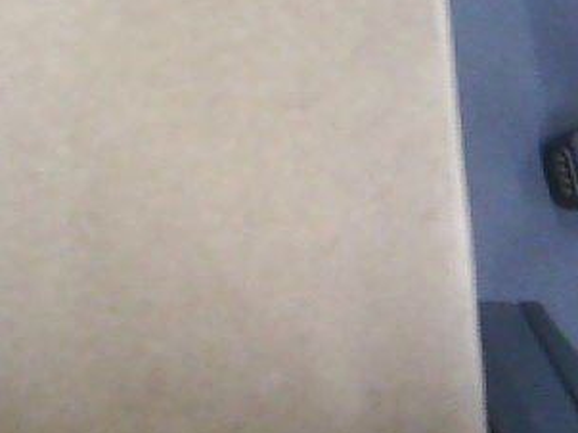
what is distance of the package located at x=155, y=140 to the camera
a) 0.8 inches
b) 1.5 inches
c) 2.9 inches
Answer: c
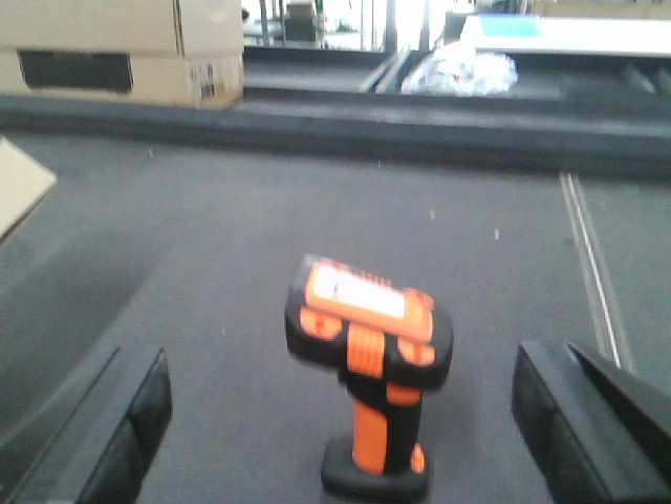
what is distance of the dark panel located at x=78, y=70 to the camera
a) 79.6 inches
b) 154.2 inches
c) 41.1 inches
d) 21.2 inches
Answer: c
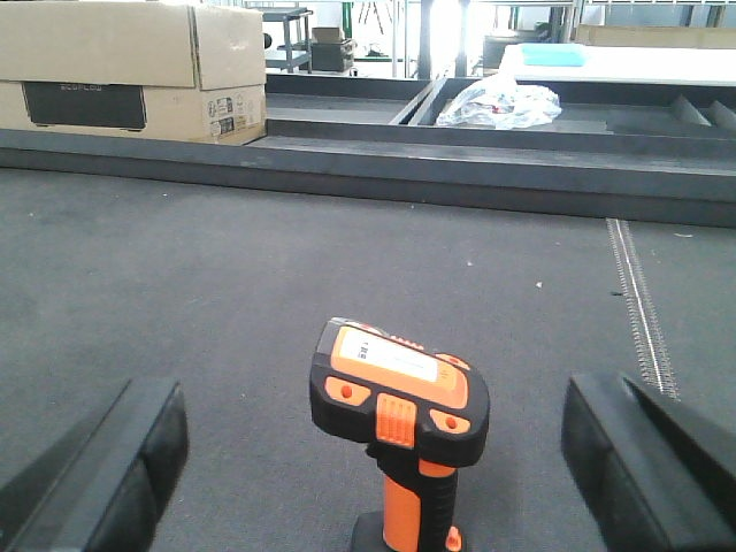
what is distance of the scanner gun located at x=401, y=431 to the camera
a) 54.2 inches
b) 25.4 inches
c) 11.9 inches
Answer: c
